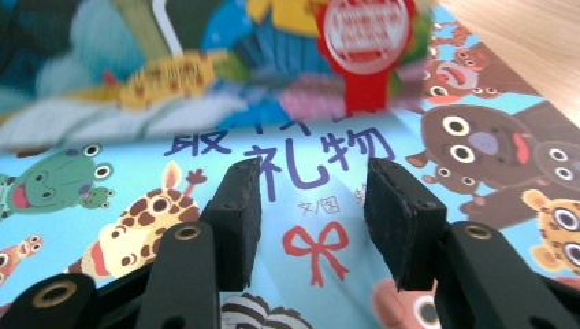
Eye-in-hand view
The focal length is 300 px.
[INFO] nearest to cam (the spot at (416, 251)|the animal book at (438, 137)): The spot at (416, 251).
[INFO] depth at the spot at (260, 296): 9.6 centimeters.
[INFO] shallower of the spot at (427, 203) and the spot at (565, 141): The spot at (427, 203).
[INFO] the spot at (405, 273) observed depth: 7.1 centimeters.
